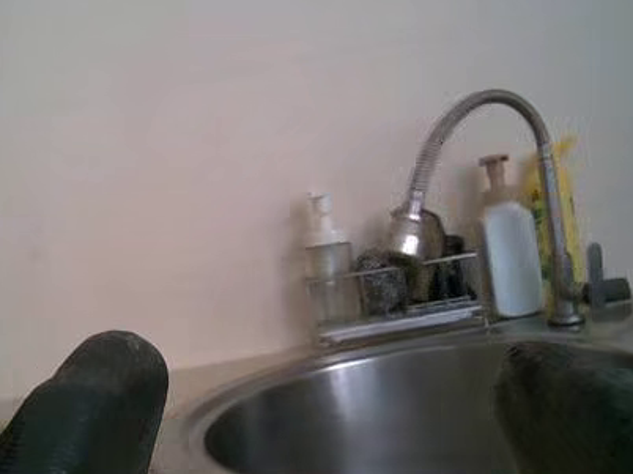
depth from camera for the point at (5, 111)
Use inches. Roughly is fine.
It's about 31in away.
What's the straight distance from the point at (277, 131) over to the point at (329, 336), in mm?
262mm
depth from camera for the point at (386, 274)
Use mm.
Depth: 725mm.
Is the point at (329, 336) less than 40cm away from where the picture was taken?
No.
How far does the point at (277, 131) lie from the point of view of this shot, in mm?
Estimated at 799mm.
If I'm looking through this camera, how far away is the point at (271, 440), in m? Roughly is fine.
That's 0.59m.
